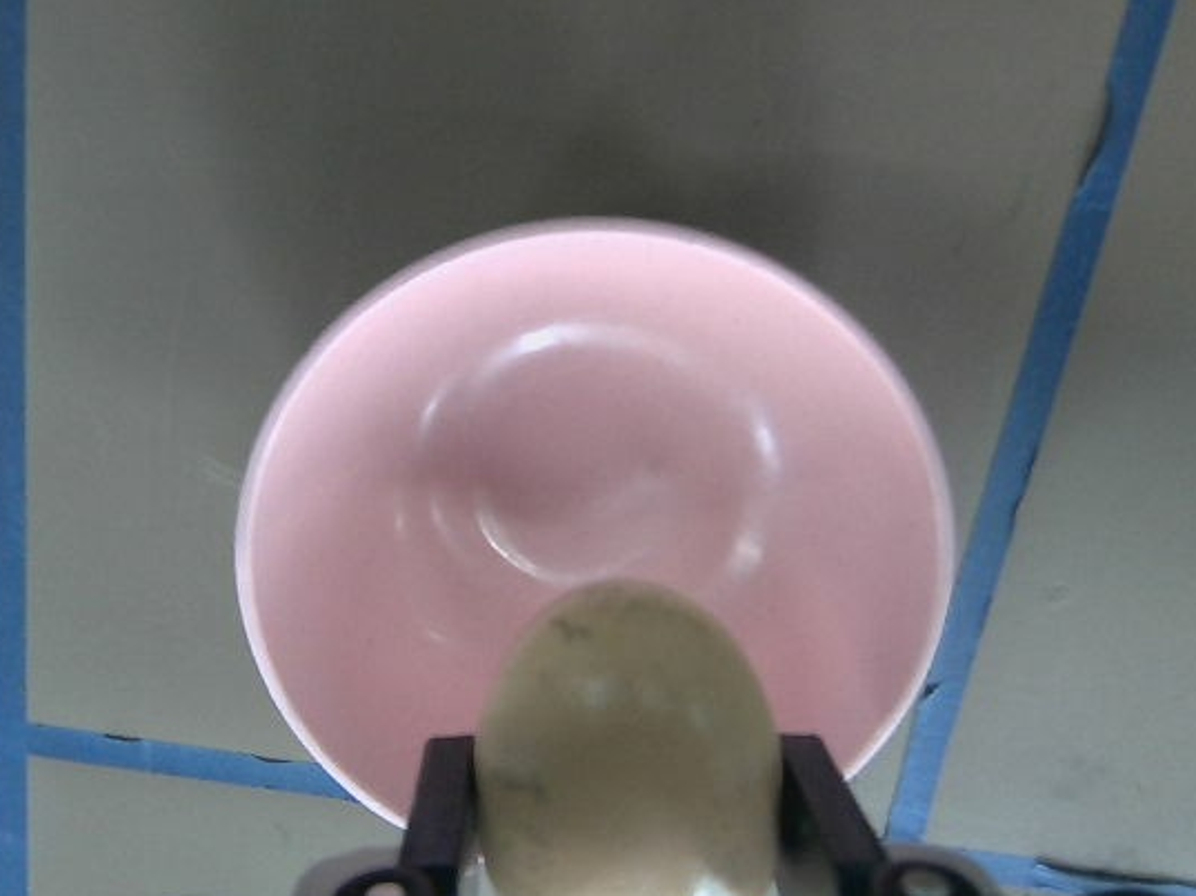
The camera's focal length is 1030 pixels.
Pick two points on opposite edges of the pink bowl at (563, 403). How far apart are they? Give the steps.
Real size: about 12.9 cm
Edges: (236, 548), (941, 471)
Size in the image = sqrt((941 - 236)^2 + (548 - 471)^2) = 709 px
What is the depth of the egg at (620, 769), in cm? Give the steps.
Real size: about 4.1 cm
Edges: (476, 769), (779, 769)
Size in the image = 779 - 476 = 303 px
Distance = focal length * real size / size in the image = 1030 * 4.1 / 303 = 13.9 cm
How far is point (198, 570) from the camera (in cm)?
25.2
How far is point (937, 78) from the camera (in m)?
0.217
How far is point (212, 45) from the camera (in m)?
0.218
